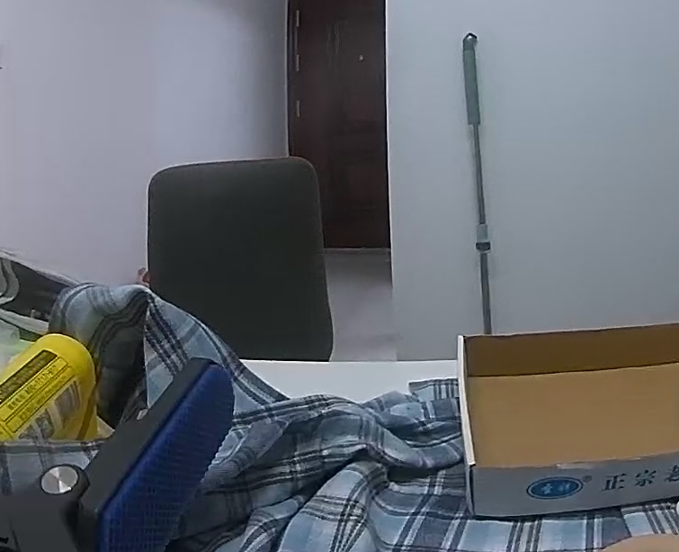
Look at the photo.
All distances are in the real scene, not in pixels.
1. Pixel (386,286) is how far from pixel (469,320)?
~2.0 m
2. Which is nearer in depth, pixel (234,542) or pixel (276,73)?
pixel (234,542)
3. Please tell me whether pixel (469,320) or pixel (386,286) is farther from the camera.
pixel (386,286)
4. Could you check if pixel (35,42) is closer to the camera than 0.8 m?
no
